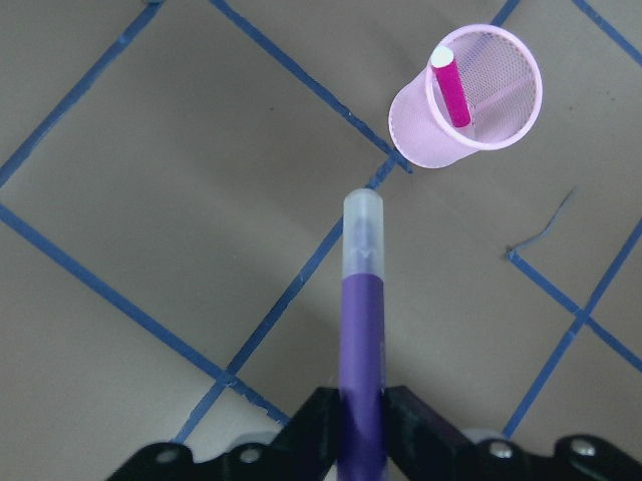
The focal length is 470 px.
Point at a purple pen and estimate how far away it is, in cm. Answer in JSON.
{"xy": [362, 380], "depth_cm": 15.6}
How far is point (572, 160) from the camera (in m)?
0.45
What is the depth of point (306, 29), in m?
0.41
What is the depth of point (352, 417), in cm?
15.0
